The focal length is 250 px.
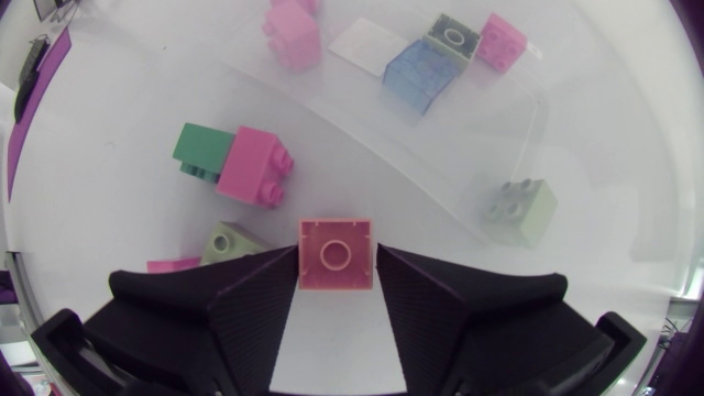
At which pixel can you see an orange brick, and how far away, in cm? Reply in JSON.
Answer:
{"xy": [336, 252], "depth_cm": 11.9}

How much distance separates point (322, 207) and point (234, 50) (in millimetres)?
127

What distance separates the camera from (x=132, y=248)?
0.123 meters

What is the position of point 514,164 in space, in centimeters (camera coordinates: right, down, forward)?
(11.1, -1.4, 13.4)

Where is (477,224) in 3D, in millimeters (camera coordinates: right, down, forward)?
(78, 23, 128)

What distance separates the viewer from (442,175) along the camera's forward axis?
0.132 metres

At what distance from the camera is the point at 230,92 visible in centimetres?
14.1

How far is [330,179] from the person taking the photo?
5.19 inches

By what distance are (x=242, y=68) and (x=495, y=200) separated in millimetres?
180

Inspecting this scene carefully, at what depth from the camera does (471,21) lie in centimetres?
15.6

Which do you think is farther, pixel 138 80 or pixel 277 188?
pixel 138 80

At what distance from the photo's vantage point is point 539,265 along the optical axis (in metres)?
0.123

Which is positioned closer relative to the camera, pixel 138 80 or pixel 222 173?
pixel 222 173

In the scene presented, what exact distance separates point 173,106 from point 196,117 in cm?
2.6

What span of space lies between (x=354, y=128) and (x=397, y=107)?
29 millimetres

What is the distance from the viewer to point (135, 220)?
12.6 cm

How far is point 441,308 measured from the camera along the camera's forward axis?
0.201 feet

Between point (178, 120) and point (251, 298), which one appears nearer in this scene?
point (251, 298)
